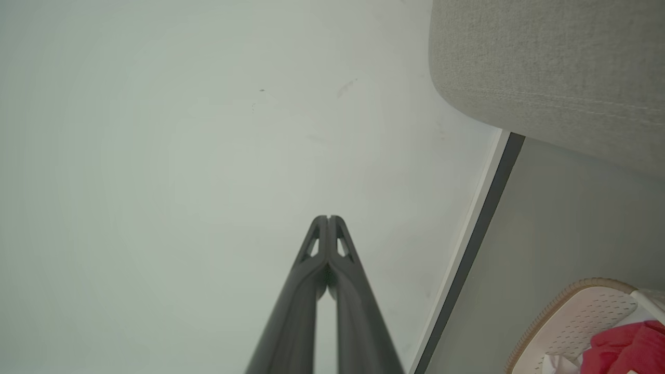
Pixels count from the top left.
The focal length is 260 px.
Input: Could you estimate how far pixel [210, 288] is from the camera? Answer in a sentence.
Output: The depth is 71.8 cm.
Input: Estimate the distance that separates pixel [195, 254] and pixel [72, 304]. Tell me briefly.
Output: About 43.1 cm apart.
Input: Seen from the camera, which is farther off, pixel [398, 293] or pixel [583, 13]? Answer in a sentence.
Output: That would be pixel [398, 293].
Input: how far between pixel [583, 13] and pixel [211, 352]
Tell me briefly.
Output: Roughly 107.0 cm in a straight line.
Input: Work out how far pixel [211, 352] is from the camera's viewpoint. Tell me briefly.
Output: Around 83.3 cm.
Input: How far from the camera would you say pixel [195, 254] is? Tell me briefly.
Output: Roughly 66.7 cm from the viewpoint.
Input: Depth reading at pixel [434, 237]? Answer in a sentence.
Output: It's about 68.0 cm away.
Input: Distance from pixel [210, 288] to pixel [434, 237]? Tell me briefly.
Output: roughly 63.9 cm
